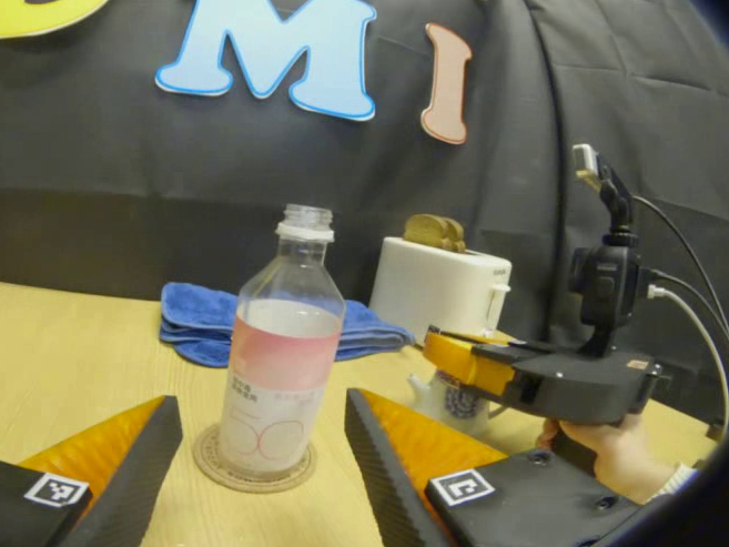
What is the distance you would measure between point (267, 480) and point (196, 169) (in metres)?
0.47

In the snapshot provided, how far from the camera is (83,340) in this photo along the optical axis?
30.5cm

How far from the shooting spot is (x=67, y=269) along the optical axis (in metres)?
0.40

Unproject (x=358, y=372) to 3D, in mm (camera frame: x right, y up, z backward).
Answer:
(-1, -134, -416)

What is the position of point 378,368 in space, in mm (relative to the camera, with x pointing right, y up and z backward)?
(23, -135, -435)

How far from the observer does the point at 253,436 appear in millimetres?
182

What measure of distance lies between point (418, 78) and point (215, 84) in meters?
0.40

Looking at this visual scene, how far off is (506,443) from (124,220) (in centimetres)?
58.5

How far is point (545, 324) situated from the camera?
738mm

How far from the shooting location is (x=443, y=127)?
2.133 feet

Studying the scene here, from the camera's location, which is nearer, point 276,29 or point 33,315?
point 33,315

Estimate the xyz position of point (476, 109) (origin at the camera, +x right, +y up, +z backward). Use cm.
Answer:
(27.5, 39.1, -68.5)

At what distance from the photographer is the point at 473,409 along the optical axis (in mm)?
271

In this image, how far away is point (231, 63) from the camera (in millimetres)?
438

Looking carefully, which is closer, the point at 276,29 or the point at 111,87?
the point at 111,87

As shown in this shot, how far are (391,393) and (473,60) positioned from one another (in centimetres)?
79.0

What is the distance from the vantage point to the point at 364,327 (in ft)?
1.54

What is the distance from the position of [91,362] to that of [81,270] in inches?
9.16

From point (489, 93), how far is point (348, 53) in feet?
1.22

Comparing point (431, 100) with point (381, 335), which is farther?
point (431, 100)

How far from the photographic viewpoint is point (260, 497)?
18.5cm

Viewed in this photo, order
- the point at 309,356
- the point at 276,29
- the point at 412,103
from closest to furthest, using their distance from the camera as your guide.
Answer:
the point at 309,356 < the point at 276,29 < the point at 412,103

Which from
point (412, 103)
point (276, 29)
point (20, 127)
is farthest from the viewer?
point (412, 103)
